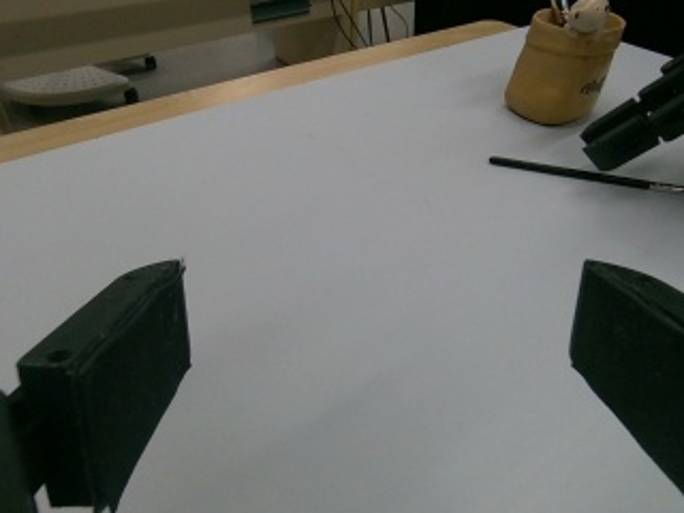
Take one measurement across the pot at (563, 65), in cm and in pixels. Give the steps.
Physical size ~ 6.9 cm
Edges: (525, 49), (603, 78)
Size in pixels = sqrt((603 - 525)**2 + (78 - 49)**2) = 83 px
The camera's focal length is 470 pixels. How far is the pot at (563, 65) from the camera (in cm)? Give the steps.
Depth = focal length * physical size / size in pixels = 470 * 6.9 / 83 = 39.1 cm
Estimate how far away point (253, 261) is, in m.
0.282
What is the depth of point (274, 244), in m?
0.292
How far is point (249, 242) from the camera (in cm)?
29.4
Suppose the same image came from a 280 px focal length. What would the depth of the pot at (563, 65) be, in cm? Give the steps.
Depth = focal length * physical size / size in pixels = 280 * 6.9 / 83 = 23.3 cm
